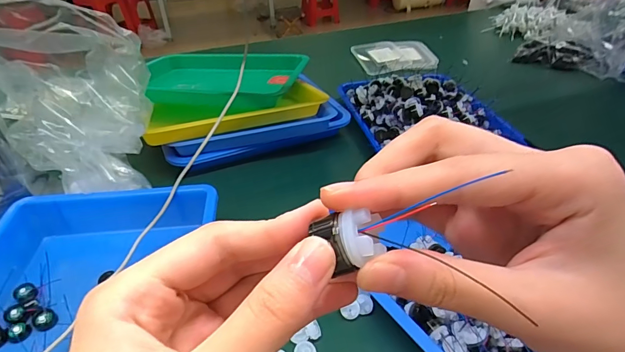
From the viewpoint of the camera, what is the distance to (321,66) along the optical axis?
5.056 feet

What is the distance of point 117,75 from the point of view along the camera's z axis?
0.463m

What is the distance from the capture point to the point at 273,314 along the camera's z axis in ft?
0.347

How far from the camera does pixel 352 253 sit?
12.0cm

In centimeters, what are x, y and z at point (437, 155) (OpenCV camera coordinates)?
(4.6, -0.7, 14.6)

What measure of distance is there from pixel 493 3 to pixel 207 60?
1130mm

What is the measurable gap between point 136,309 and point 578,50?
115.5cm

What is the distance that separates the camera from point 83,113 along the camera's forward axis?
47.4 cm

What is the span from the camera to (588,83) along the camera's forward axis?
0.904m

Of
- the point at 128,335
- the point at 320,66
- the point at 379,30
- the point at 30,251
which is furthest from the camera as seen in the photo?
the point at 320,66

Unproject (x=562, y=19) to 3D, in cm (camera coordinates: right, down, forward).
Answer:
(69.6, -43.5, 112.9)

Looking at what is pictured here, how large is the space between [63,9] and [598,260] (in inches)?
24.11

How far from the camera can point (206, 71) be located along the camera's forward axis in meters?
0.860

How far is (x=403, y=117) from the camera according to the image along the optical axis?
644mm

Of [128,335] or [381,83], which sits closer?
[128,335]

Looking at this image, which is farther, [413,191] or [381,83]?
[381,83]

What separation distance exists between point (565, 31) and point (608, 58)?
0.283 metres

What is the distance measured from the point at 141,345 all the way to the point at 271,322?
40mm

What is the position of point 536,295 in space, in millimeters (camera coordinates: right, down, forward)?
(68, 37, 119)

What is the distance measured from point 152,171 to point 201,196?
35.1cm

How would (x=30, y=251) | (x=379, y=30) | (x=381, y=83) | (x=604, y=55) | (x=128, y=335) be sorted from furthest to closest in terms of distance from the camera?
1. (x=379, y=30)
2. (x=604, y=55)
3. (x=381, y=83)
4. (x=30, y=251)
5. (x=128, y=335)

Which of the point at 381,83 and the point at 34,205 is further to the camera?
the point at 381,83

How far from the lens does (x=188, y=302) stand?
13.9cm
